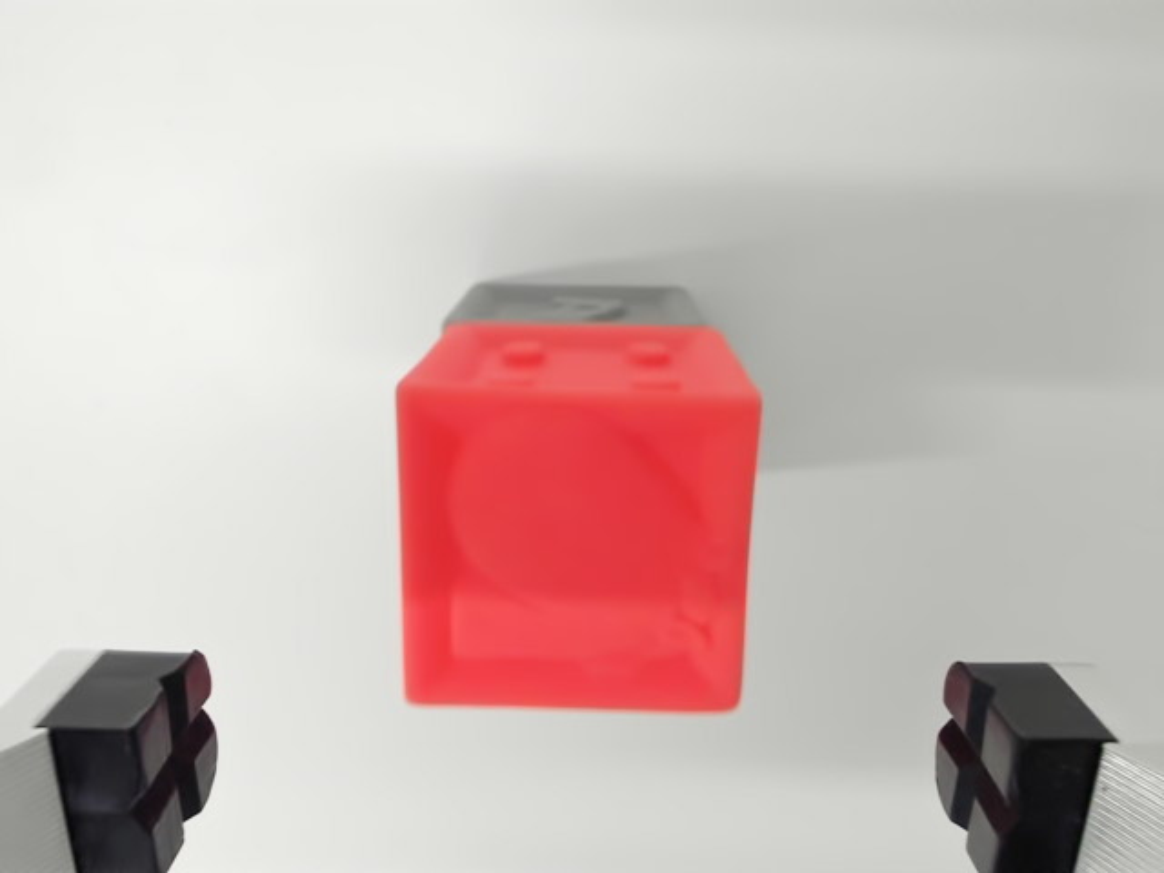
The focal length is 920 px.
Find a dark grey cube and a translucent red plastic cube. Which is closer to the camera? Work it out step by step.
Dark grey cube: pixel (573, 301), depth ~ 22.0 cm
Translucent red plastic cube: pixel (573, 526), depth ~ 14.3 cm
Depths: 14.3 < 22.0
Closer to the camera: translucent red plastic cube
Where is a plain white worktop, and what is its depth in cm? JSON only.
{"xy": [219, 271], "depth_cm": 23.4}
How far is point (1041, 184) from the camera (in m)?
0.227
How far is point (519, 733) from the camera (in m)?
0.274
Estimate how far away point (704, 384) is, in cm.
14.3
